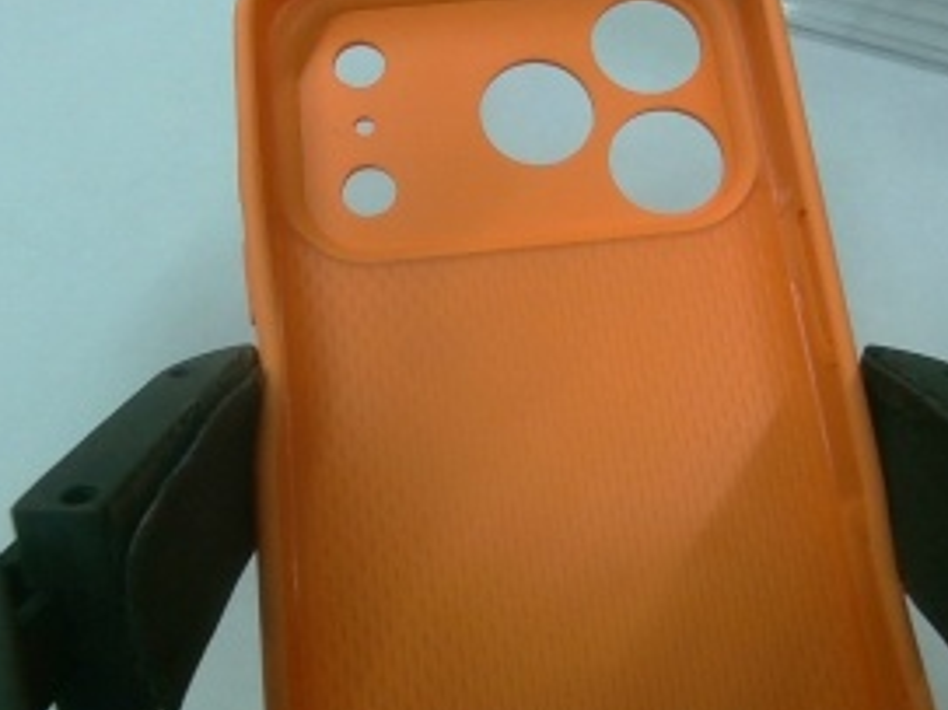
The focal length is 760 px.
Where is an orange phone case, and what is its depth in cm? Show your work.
Pixel: (578, 561)
Edges: (264, 358), (848, 332)
Size in the image = √((848 − 264)² + (358 − 332)²) = 585 px
Actual size ≈ 6.5 cm
Depth = focal length × actual size / size in the image = 760 × 6.5 / 585 = 8.4 cm
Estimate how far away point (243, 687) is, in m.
0.14
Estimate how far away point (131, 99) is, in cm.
23.7
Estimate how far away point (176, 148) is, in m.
0.22
